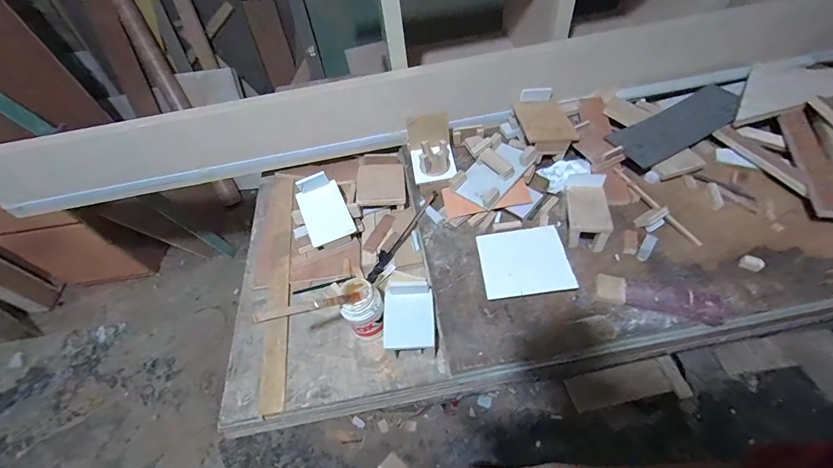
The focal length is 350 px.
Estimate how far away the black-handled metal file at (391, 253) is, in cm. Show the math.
Endpoints: (435, 191), (368, 281)
Actual span ≈ 26.1 cm
Span in pixels = √((435 - 368)² + (281 - 191)²) = 112 px
Depth = focal length · actual span / span in pixels = 350 · 26.1 / 112 = 81.6 cm
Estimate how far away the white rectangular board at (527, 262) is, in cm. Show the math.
Endpoints: (480, 268), (566, 255)
Actual span ≈ 17.5 cm
Span in pixels = √((566 - 480)² + (268 - 255)²) = 87 px
Depth = focal length · actual span / span in pixels = 350 · 17.5 / 87 = 70.4 cm
